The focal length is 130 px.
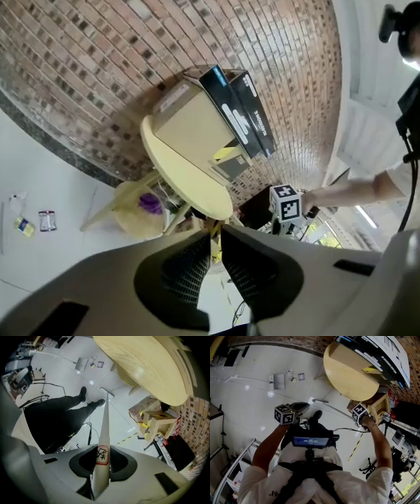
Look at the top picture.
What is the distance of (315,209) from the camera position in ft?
0.997

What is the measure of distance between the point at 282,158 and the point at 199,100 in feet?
4.482

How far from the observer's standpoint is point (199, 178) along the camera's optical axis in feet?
1.740

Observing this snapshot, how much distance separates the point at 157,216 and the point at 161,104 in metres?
0.650

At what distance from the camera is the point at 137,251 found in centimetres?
6.4

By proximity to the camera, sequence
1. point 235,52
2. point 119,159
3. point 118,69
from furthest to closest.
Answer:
1. point 119,159
2. point 235,52
3. point 118,69

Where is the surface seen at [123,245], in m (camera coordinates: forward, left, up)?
(0.686, 0.562, -0.506)

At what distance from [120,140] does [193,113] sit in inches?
23.44

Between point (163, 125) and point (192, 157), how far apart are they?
0.628 ft

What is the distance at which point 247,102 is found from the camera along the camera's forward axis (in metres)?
0.438

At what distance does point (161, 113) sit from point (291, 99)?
3.412 ft

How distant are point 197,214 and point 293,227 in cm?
96.0

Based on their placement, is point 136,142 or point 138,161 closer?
point 136,142

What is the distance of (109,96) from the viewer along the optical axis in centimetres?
54.3

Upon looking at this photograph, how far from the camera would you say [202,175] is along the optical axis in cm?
58.9

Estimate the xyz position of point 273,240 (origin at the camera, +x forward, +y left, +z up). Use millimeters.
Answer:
(74, -41, -49)

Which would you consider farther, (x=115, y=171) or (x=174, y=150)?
(x=115, y=171)

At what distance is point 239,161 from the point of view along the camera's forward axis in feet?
2.221

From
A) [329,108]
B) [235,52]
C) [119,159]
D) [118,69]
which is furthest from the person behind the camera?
[329,108]

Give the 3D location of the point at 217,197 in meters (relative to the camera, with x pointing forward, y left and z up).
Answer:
(0.565, -0.034, -0.130)

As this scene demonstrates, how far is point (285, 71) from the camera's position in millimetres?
715

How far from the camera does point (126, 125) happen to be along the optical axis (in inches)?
26.74
